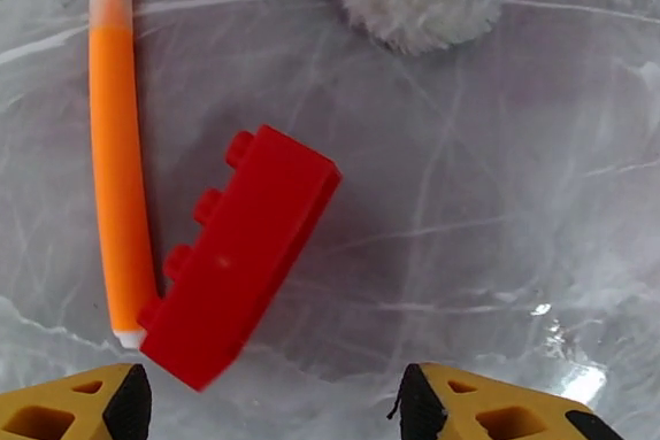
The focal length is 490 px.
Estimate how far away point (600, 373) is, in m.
0.108
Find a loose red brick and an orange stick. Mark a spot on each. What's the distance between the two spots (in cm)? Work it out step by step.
Loose red brick: pixel (240, 256), depth ≈ 10.7 cm
Orange stick: pixel (117, 176), depth ≈ 13.7 cm
Difference across the image ≈ 4.1 cm
Depth difference = 13.7 - 10.7 = 3.0 cm
Distance = √(difference across the image² + depth difference²) = √(4.1² + 3.0²) = 5.1 cm
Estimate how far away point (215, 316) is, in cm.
10.6
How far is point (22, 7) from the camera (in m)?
0.172
